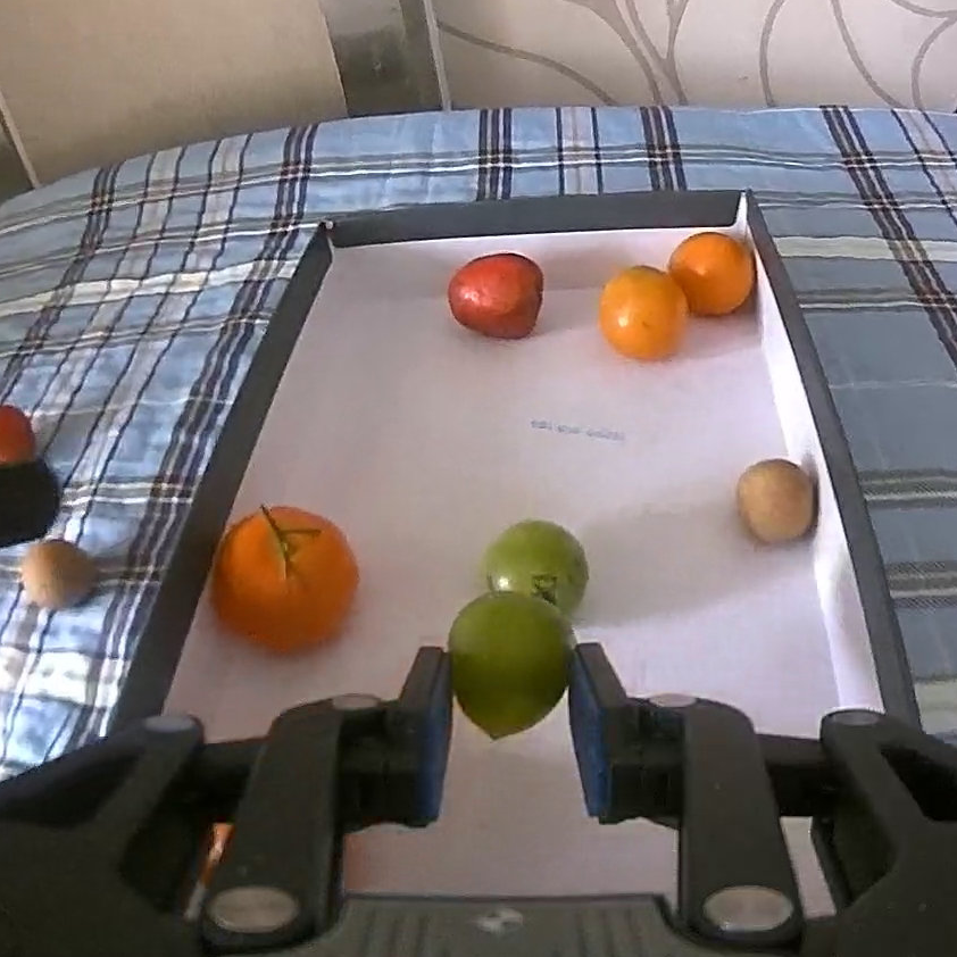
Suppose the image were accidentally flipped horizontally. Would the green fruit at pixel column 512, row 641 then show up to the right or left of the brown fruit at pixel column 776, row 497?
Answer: right
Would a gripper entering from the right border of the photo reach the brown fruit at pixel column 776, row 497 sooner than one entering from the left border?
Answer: yes
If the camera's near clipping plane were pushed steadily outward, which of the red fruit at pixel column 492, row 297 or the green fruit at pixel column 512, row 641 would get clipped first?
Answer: the green fruit
